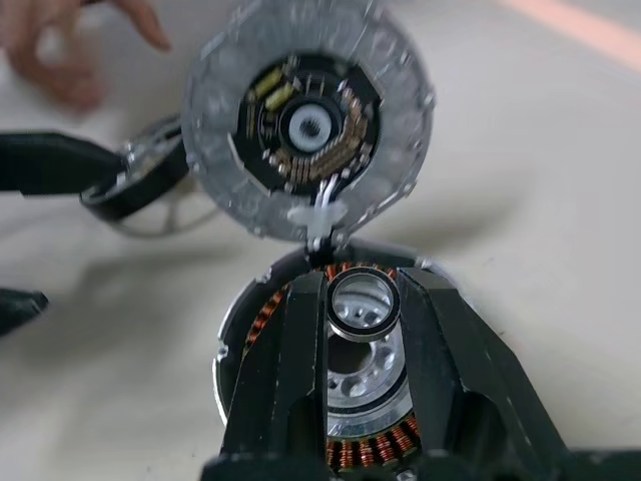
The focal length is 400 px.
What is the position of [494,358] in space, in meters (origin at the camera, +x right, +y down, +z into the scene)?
(0.031, 0.020, 0.067)

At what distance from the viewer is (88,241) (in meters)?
0.243

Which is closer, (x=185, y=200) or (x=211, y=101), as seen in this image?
(x=211, y=101)

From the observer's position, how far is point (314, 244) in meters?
0.144

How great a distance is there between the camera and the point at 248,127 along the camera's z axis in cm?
13.4

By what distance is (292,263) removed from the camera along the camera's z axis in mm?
144

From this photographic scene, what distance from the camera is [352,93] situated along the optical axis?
0.131m

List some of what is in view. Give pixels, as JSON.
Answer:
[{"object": "small ring", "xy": [361, 304]}]

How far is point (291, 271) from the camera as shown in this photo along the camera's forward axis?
0.476ft

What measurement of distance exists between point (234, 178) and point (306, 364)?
88mm

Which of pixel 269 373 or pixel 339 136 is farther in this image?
pixel 339 136

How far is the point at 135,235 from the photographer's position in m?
0.239

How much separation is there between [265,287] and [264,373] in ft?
0.260

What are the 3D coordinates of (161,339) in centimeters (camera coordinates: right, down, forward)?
(-7.4, 4.8, 18.9)

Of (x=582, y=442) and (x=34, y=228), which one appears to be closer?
(x=582, y=442)

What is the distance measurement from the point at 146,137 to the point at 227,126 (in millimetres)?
143

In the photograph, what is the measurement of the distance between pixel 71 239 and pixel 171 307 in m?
0.098

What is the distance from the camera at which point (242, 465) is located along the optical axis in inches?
2.06
